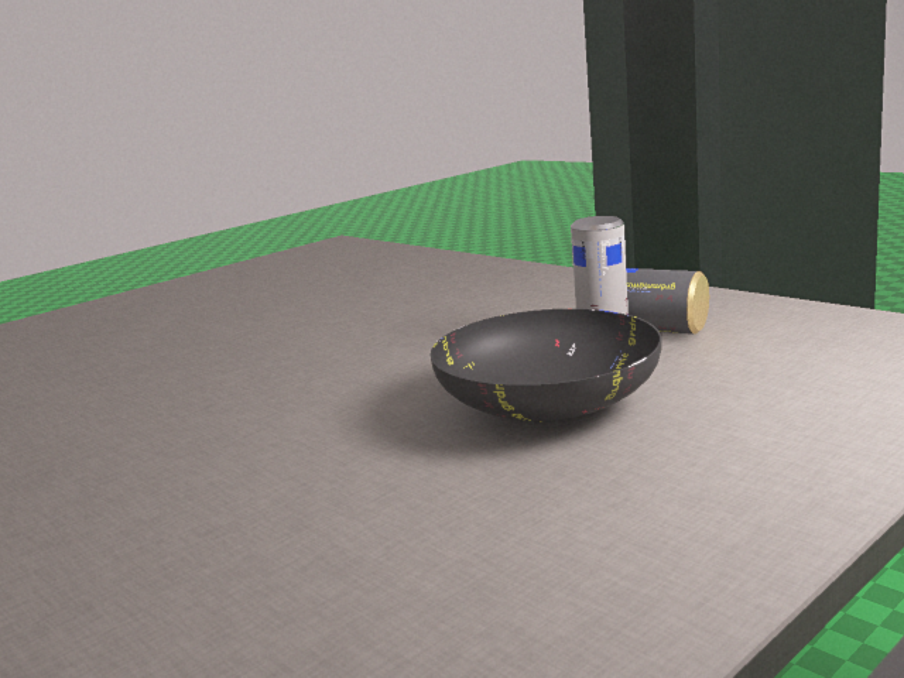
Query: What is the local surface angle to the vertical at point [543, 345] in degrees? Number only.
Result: 48
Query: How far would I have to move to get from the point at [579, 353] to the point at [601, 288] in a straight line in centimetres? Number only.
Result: 7
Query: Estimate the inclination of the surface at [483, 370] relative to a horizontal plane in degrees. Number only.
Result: 33
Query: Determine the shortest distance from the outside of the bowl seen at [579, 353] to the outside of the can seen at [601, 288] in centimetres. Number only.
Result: 3
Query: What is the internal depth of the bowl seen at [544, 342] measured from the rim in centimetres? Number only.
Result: 6
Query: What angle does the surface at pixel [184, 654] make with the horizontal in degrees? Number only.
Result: 0
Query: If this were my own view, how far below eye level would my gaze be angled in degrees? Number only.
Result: 18
